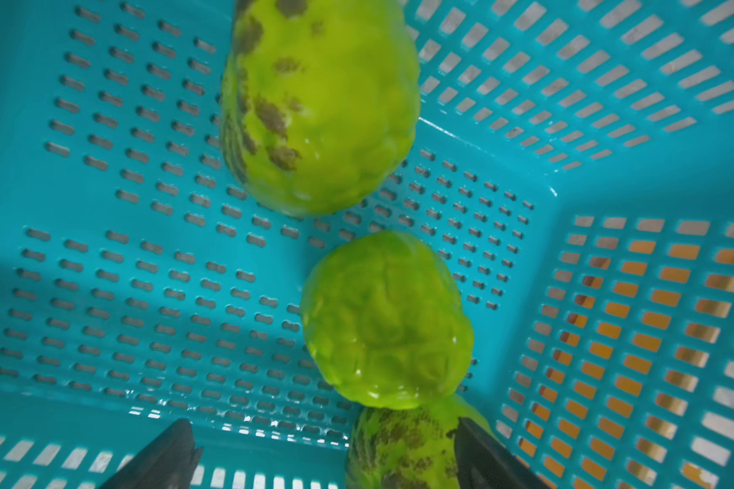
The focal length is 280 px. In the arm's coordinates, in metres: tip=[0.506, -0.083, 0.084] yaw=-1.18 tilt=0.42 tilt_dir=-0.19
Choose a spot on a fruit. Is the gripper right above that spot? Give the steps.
Fruit: pixel (322, 88)
Spot straight below the gripper: (297, 342)
Offset right in the picture ≈ -0.002 m
Offset up in the picture ≈ 0.097 m
Picture right, in the arm's axes = (cos(yaw), sin(yaw)) = (cos(-1.18), sin(-1.18)) = (0.381, -0.925)
Picture up, in the arm's axes = (-sin(yaw), cos(yaw)) = (0.925, 0.381)
Move = offset right · picture right + offset up · picture up = -0.002 · (0.381, -0.925) + 0.097 · (0.925, 0.381) = (0.089, 0.039) m
New position = tip + move = (0.506, -0.083) + (0.089, 0.039) = (0.595, -0.044) m
Length of the move = √(0.089² + 0.039²) = 0.097 m
Lined up (within 0.02 m)? 0.097 ≥ 0.02, so no
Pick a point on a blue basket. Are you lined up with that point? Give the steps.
Blue basket: pixel (116, 277)
Spot straight below the gripper: (297, 342)
Offset right in the picture ≈ -0.090 m
Offset up in the picture ≈ 0.039 m
Picture right, in the arm's axes = (cos(yaw), sin(yaw)) = (cos(-1.18), sin(-1.18)) = (0.381, -0.925)
Picture up, in the arm's axes = (-sin(yaw), cos(yaw)) = (0.925, 0.381)
Move = offset right · picture right + offset up · picture up = -0.090 · (0.381, -0.925) + 0.039 · (0.925, 0.381) = (0.002, 0.098) m
New position = tip + move = (0.506, -0.083) + (0.002, 0.098) = (0.508, 0.015) m
Length of the move = √(0.002² + 0.098²) = 0.098 m
Lined up (within 0.02 m)? 0.098 ≥ 0.02, so no
